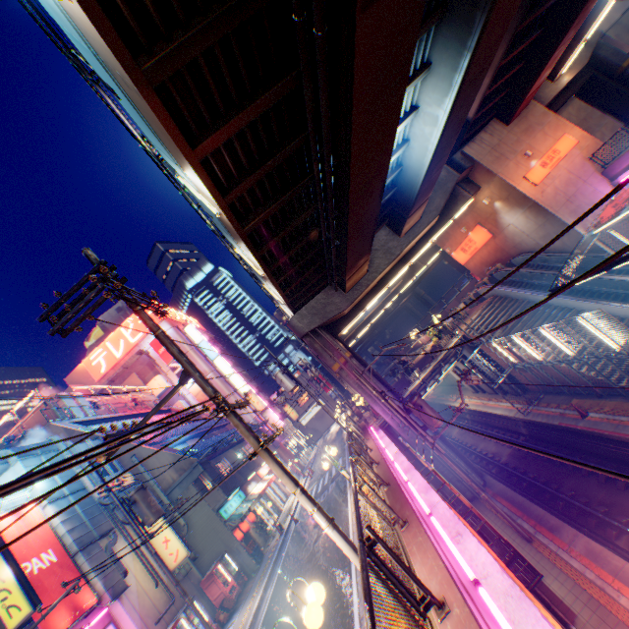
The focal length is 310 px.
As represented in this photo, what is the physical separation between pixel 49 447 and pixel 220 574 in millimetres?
11543

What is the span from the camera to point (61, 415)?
25094mm

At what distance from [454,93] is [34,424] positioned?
34.5 metres

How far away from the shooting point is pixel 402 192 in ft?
57.4

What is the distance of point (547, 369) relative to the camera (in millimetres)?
18656

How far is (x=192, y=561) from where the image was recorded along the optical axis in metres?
18.0

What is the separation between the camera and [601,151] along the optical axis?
20406 mm

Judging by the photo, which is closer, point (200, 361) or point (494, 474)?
point (494, 474)

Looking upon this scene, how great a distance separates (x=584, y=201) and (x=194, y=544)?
3351 centimetres

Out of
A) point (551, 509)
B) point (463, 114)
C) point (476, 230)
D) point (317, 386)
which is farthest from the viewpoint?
point (317, 386)

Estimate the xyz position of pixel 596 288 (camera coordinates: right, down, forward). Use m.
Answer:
(17.32, -1.60, 19.34)

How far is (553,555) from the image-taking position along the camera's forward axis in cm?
1173

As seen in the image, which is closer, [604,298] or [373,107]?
[373,107]

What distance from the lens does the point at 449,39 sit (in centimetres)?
977

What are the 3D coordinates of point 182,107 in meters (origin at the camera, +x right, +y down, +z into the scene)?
(-2.52, -3.94, 6.00)

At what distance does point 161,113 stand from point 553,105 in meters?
31.1

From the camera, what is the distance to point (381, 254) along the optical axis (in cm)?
2147

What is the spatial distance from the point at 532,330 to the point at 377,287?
398 inches

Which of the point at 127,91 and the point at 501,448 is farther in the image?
the point at 501,448

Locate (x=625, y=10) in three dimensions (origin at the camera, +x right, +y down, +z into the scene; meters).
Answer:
(30.94, -30.25, 31.28)

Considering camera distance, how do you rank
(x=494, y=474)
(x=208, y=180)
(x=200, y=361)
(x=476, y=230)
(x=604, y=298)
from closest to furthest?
(x=208, y=180) < (x=604, y=298) < (x=494, y=474) < (x=476, y=230) < (x=200, y=361)

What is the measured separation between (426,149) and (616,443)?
1565 centimetres

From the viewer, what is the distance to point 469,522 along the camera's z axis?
1464 cm
